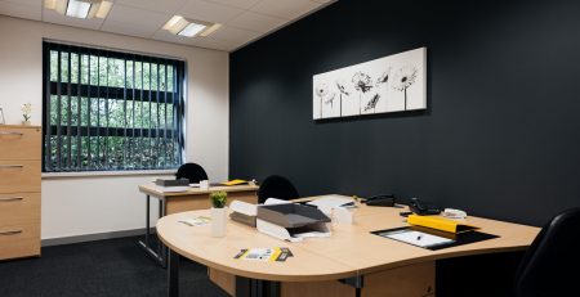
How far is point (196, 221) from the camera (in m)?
2.064
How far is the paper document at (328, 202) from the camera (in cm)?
270.9
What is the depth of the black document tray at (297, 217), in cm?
182.5
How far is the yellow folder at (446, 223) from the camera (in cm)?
194.6
